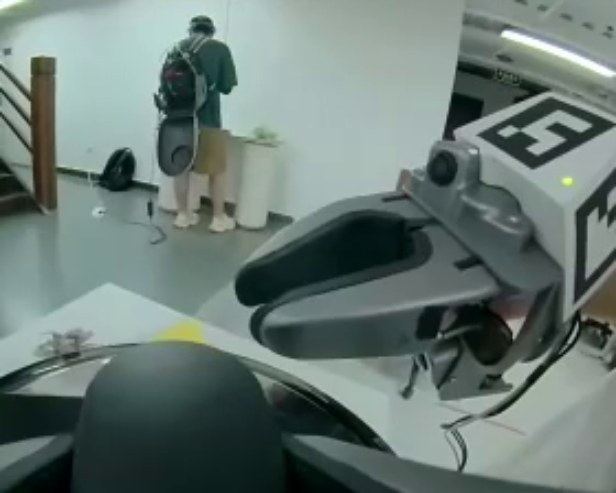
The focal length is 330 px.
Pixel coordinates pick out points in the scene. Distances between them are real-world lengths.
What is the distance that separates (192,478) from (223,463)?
1.1 centimetres

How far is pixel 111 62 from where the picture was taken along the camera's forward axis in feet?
9.906

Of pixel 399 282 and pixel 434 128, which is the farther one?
pixel 434 128

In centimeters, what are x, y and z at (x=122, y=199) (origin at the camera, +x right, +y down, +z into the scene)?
(-175.9, -50.2, 287.6)

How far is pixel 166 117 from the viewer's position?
2274 mm

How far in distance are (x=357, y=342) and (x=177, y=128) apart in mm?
2542

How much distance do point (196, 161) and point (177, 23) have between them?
1665mm

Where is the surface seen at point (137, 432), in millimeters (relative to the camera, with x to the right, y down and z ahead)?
(-45, 54, 78)

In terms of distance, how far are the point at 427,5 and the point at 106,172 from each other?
11.282 feet

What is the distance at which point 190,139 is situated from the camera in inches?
92.46

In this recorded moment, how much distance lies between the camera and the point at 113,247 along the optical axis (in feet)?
6.247

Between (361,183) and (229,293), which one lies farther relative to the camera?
(361,183)

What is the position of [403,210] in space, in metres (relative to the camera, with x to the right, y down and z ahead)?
(0.054, -0.020, 0.198)

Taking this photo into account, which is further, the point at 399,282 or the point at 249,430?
the point at 399,282

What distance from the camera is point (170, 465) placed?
0.072 meters

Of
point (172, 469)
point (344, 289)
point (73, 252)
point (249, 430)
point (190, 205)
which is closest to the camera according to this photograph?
point (172, 469)

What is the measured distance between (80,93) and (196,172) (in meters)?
2.244

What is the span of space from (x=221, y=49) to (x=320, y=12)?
0.998 m

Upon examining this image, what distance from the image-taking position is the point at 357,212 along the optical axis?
0.625 feet

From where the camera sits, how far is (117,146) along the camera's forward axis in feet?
10.739

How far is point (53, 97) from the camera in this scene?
2020 mm

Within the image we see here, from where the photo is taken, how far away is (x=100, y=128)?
3.245m

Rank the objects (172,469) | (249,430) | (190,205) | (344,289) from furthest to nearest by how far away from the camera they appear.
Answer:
(190,205), (344,289), (249,430), (172,469)
